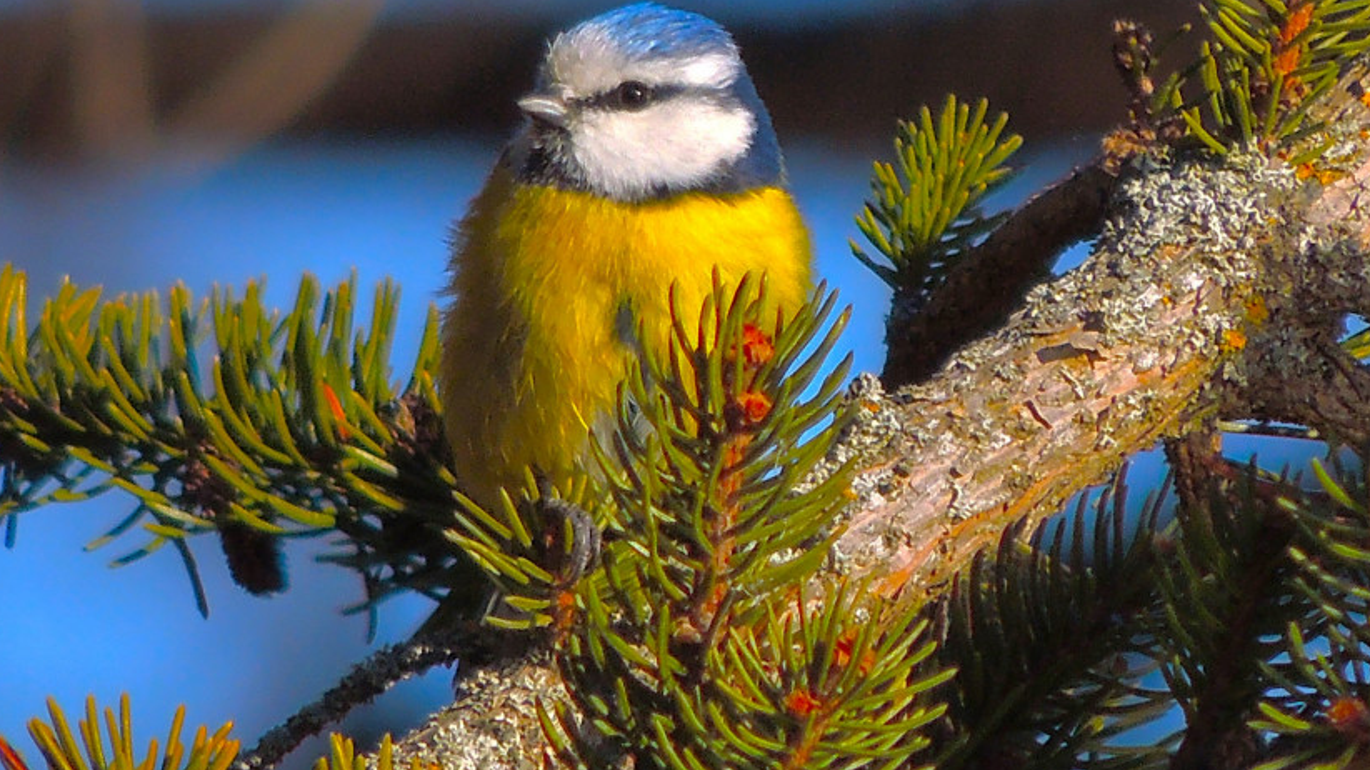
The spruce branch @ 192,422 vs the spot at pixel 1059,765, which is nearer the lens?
spot at pixel 1059,765
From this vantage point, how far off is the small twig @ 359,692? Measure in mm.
329
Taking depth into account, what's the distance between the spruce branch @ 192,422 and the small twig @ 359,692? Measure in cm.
4.6
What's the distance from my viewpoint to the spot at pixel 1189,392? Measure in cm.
31.2
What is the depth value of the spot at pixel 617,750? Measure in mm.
267
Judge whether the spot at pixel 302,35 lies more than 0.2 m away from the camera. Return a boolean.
true
